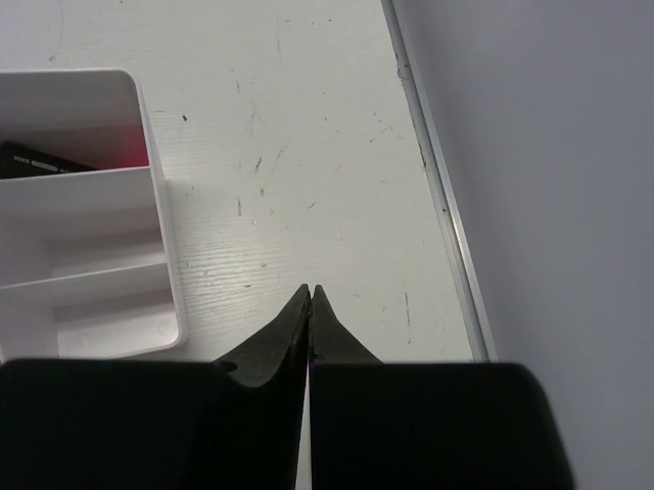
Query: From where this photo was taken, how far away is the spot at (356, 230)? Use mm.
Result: That's 366 millimeters.
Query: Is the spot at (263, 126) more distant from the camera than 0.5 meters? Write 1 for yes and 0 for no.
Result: 0
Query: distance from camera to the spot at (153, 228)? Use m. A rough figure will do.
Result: Depth: 0.32 meters.
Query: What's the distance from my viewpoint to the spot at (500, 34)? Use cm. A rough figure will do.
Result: About 36 centimeters from the camera.
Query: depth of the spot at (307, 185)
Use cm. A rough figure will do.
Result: The depth is 37 centimeters.
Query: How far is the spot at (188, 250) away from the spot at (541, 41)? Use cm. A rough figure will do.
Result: Straight line: 34 centimeters.
